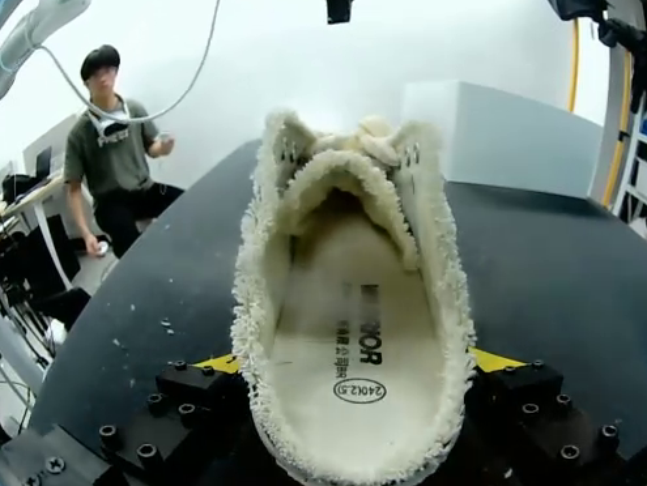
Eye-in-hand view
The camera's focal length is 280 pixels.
The estimated depth of point x=417, y=43 from the camera is 46.3 inches.
The picture puts point x=510, y=316 at a depth of 5.2 inches.
Looking at point x=182, y=213 and point x=137, y=374, what sits nearer the lens is point x=137, y=374.
The actual distance between point x=515, y=144 and point x=137, y=374 is close to 18.0 inches.
Ranking point x=524, y=201 and point x=302, y=372 by depth, the farther comes out as point x=524, y=201.
From where the picture was taken, point x=515, y=144 is about 11.7 inches away.
The estimated distance from point x=302, y=372 to point x=182, y=213 is 10.4 inches.
